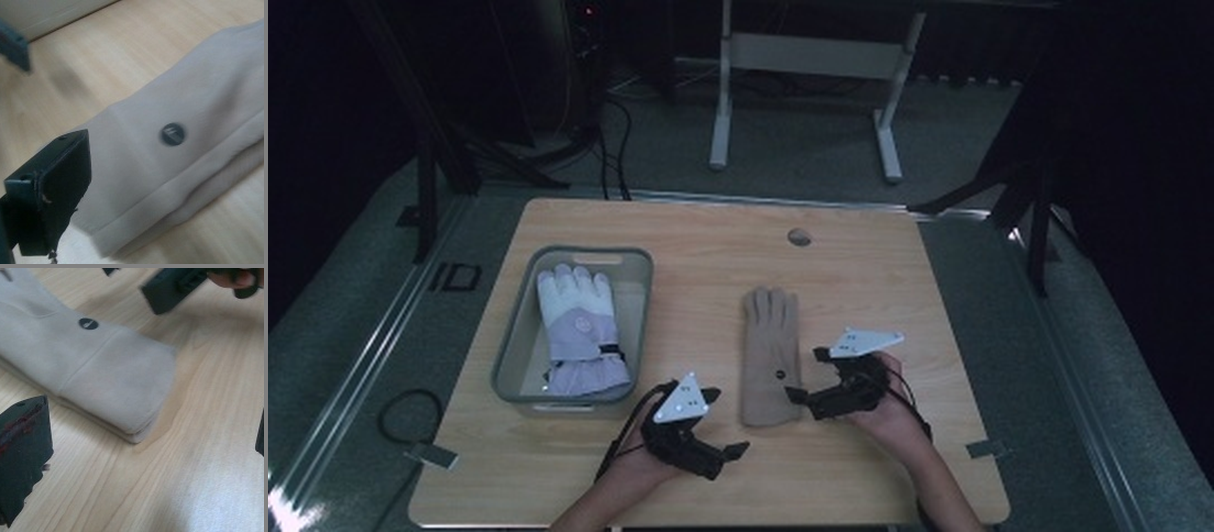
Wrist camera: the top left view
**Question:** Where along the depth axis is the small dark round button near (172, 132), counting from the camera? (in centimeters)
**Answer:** That's 14.0 cm.

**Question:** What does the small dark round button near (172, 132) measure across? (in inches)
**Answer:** Best guess: 0.5 in.

